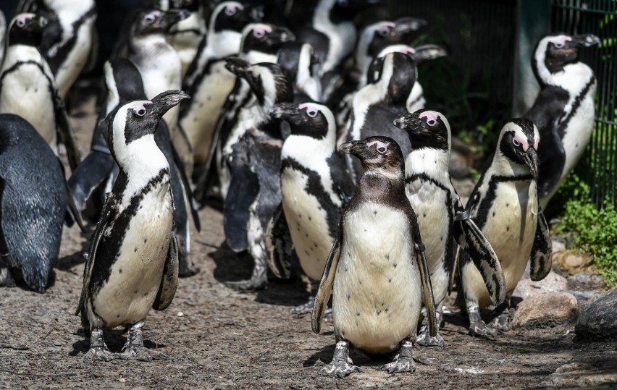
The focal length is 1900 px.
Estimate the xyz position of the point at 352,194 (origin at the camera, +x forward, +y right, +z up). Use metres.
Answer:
(11.78, 0.27, 0.00)

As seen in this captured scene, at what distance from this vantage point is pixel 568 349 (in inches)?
389

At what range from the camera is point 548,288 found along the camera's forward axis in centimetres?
1247

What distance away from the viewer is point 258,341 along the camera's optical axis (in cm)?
1068

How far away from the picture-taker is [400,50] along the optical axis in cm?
1557

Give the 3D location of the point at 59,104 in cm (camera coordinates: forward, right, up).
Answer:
(1498, -196, 71)

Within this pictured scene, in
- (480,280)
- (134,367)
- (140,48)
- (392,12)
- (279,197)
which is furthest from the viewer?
(392,12)

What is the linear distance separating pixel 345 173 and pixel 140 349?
8.45ft

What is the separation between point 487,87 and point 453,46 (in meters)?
1.45

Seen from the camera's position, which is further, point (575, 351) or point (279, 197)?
point (279, 197)

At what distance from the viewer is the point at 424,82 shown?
1903cm

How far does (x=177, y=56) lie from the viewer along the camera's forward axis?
52.3 feet

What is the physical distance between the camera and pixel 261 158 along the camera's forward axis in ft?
44.9

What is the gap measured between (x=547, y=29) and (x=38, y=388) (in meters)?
7.15

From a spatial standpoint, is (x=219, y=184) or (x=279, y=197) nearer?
(x=279, y=197)

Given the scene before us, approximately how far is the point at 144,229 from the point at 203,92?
7.73m

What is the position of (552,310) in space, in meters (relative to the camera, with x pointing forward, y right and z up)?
(10.90, 1.40, -0.67)

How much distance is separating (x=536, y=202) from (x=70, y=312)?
2819 mm

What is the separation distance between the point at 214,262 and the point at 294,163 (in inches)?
99.5

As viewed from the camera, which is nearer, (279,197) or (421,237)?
(421,237)

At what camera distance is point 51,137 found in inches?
593

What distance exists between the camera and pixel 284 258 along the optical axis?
12812mm

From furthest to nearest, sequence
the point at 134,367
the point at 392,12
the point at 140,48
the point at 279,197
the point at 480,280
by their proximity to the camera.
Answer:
1. the point at 392,12
2. the point at 140,48
3. the point at 279,197
4. the point at 480,280
5. the point at 134,367
